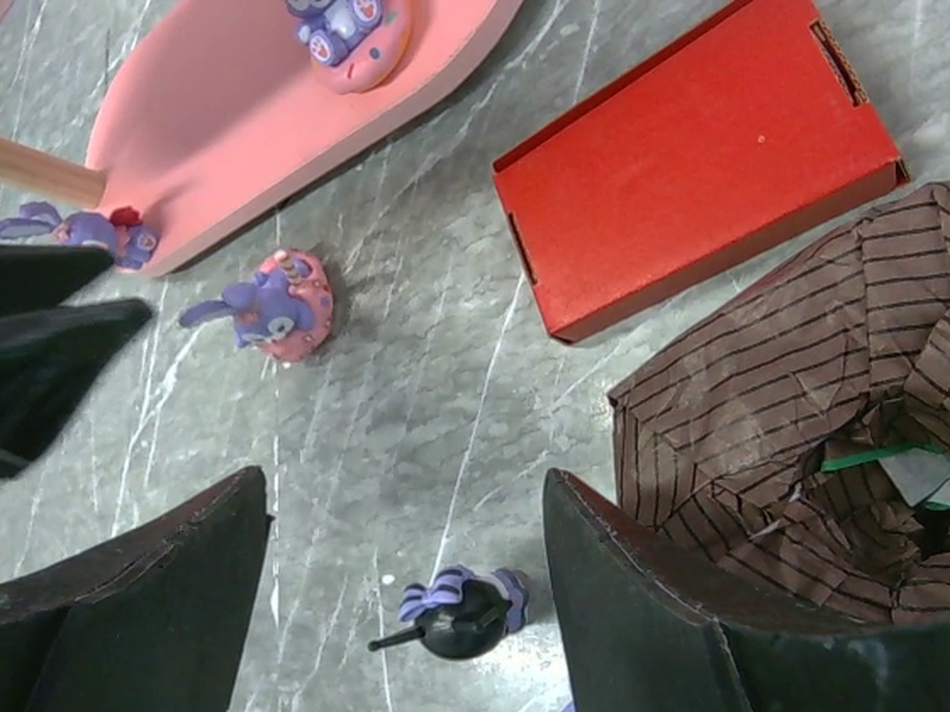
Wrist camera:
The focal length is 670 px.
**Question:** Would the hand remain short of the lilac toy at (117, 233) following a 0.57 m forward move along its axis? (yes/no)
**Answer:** no

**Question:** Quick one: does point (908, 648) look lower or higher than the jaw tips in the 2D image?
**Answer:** lower

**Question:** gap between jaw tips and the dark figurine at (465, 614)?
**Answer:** ~0.120 m

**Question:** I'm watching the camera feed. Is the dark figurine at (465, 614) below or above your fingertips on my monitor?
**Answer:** below

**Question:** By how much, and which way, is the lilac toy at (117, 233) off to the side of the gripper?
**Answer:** left 0.196 m

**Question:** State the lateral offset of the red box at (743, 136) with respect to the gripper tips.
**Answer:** right 0.114 m

